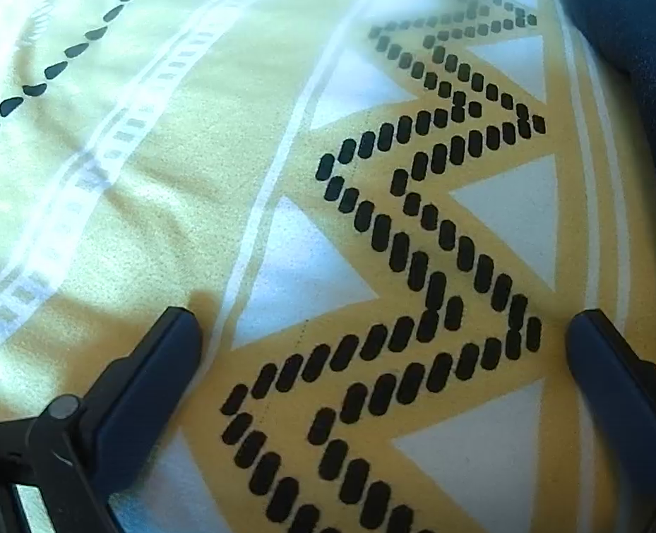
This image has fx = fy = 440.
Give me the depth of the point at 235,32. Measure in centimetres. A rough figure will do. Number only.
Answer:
18
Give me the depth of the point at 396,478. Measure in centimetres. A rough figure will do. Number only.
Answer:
9
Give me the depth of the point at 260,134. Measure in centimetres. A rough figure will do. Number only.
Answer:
14
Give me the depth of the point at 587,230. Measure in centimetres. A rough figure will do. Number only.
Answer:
11
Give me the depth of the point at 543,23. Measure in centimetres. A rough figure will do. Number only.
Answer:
16
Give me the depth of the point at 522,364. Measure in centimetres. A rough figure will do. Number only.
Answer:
9
